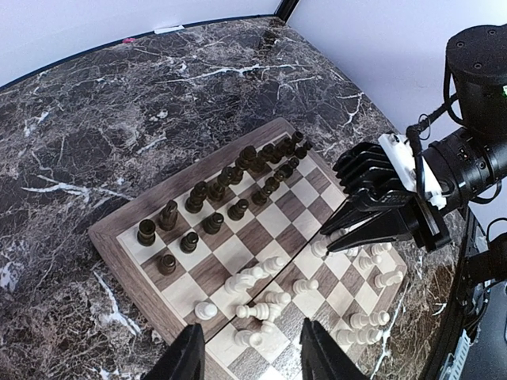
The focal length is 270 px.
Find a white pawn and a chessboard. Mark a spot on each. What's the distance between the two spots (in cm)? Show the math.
White pawn: pixel (302, 286), depth: about 25.4 cm
Chessboard: pixel (280, 227), depth: about 28.8 cm
Difference in the image plane: about 5.8 cm
Depth difference = 28.8 - 25.4 = 3.4 cm
Distance = sqrt(difference in the image plane^2 + depth difference^2) = sqrt(5.8^2 + 3.4^2) = 6.7 cm
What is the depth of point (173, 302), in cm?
21.4
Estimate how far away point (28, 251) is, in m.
0.200
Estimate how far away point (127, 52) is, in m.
0.358
